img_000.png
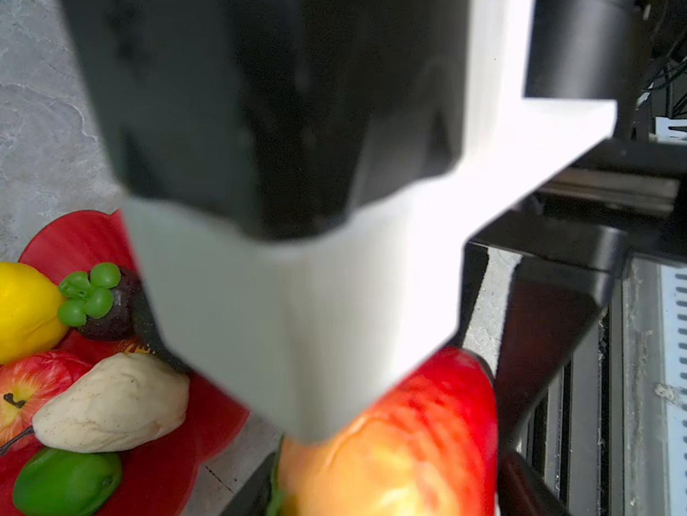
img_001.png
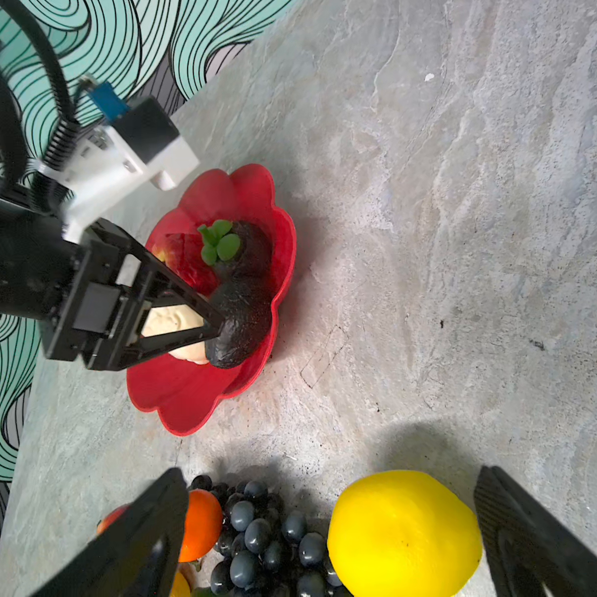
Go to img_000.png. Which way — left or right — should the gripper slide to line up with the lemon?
Left
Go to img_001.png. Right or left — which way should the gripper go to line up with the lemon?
Right
